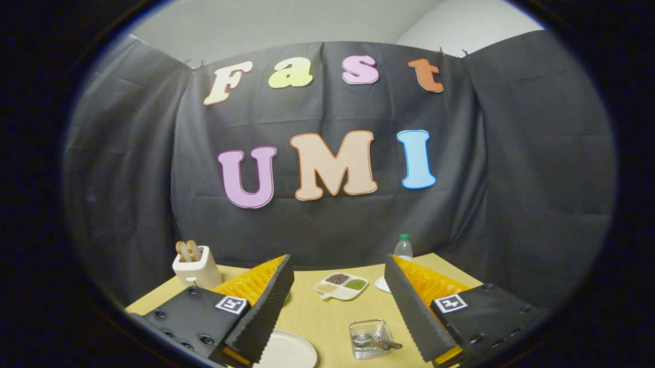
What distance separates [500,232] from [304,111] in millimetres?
1155

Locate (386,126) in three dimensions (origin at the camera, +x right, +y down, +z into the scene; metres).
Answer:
(0.257, -0.293, 0.774)

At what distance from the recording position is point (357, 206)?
776mm

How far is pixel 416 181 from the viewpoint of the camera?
765 millimetres

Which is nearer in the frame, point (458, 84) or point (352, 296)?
point (352, 296)

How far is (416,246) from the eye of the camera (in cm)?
75.5

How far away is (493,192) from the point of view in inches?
26.80

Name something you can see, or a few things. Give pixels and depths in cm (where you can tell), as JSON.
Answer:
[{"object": "small wire cutlery holder", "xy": [369, 338]}, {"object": "white toaster", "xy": [197, 267], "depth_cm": 42.0}, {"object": "water bottle", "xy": [403, 248]}, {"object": "wooden table", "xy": [329, 320], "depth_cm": 39.7}, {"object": "white plate", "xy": [287, 354]}]

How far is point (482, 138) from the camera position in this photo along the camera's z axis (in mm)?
718

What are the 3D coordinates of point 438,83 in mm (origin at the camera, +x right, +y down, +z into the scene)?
(591, -638, 761)

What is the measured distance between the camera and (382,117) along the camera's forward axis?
30.53 inches

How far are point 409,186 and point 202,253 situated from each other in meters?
0.91

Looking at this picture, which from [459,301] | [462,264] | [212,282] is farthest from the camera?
[462,264]

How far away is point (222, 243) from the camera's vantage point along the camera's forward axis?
80.0cm

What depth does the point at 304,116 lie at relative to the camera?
78.9 cm

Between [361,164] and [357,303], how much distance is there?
1.986 ft

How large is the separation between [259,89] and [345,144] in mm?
554

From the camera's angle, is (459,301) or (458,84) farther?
(458,84)
